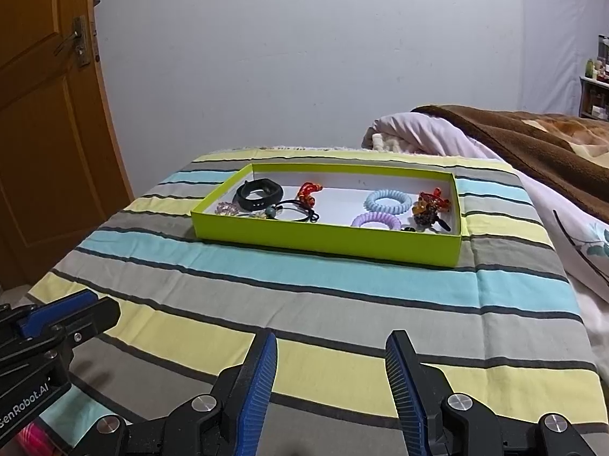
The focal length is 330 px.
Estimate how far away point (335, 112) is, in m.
1.373
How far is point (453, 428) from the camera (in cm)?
7.1
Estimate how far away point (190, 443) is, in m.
0.063
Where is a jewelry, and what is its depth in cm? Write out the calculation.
Position in the image: (374, 217)
Edge pixels: (355, 218), (400, 222)
Apparent span = sqrt((400 - 355)^2 + (222 - 218)^2) = 45 px
Physical span: about 4.7 cm
Depth = focal length * physical span / apparent span = 330 * 4.7 / 45 = 34.5 cm
